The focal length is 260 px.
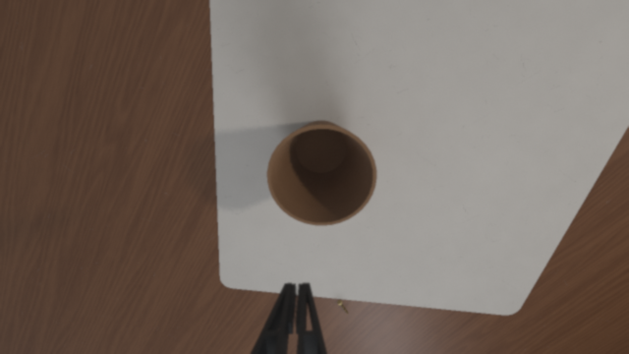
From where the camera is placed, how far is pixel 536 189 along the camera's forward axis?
11.91 inches

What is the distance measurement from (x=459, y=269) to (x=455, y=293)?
43 mm

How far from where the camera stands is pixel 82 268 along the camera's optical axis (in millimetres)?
362

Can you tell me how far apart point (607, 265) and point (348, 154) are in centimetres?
38.6

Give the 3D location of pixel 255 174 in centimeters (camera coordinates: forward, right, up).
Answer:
(30.1, -6.9, 0.3)

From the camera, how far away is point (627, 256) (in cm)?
33.8

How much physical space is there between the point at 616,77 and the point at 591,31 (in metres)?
0.06

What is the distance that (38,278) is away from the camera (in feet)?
1.22

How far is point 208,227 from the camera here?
331 millimetres

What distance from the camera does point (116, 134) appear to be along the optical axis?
28.5 centimetres

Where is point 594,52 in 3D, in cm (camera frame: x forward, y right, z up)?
(24.6, 26.5, 11.8)

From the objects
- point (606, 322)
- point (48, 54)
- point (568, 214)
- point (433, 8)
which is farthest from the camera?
point (606, 322)

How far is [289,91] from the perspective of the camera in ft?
0.87

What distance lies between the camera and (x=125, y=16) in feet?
0.79

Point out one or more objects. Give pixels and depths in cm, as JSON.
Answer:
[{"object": "cup", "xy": [321, 174], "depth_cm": 29.2}]

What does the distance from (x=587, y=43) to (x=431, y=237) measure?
0.24m

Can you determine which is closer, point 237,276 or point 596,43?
point 596,43

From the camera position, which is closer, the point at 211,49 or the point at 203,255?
the point at 211,49
